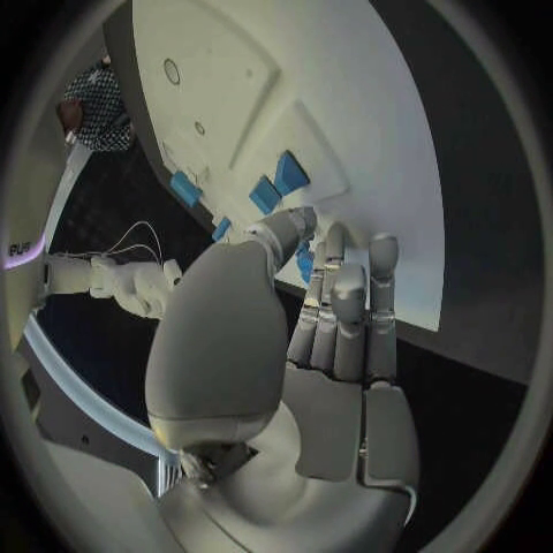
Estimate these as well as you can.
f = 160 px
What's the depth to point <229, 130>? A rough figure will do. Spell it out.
One hundred one millimetres.
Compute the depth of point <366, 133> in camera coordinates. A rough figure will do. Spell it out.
Fifty-seven millimetres.
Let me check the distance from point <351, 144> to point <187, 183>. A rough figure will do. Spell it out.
Two hundred eighty-one millimetres.
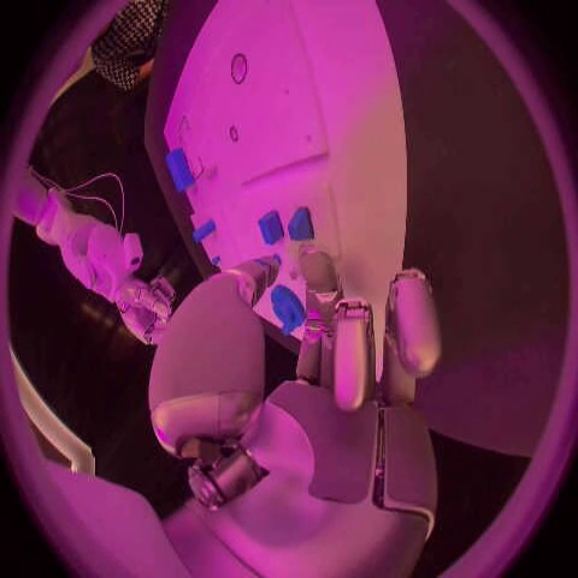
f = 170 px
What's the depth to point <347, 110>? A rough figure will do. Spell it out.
Seventy-three millimetres.
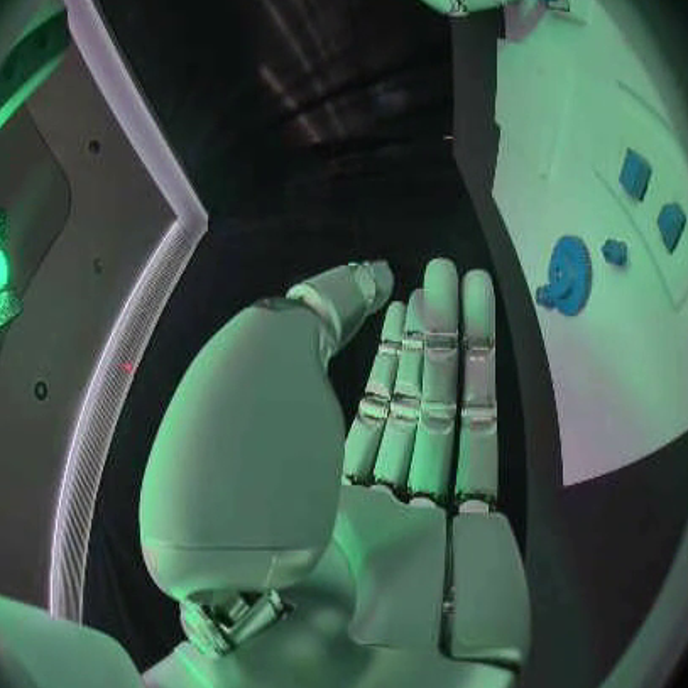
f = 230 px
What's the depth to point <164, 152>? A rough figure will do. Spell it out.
One thousand one hundred ninety millimetres.
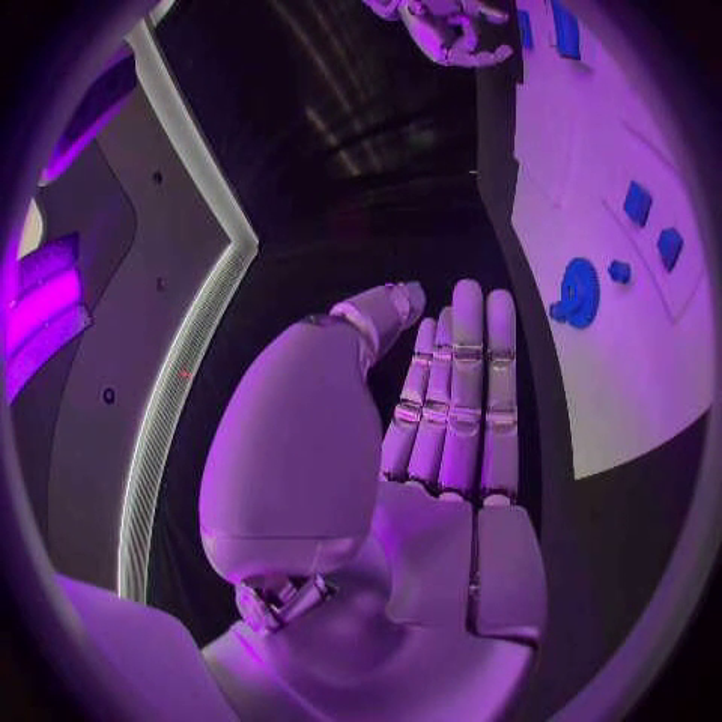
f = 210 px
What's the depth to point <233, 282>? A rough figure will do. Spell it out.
One thousand four hundred two millimetres.
